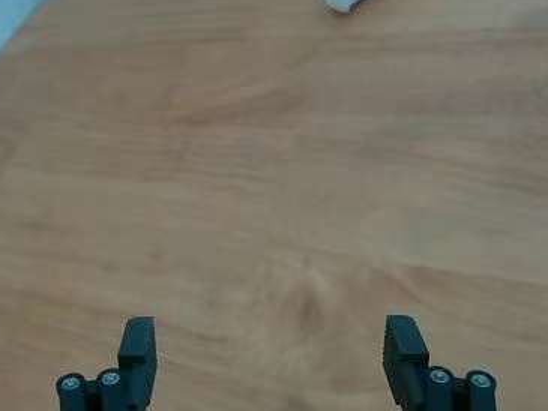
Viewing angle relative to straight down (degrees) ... 37 deg
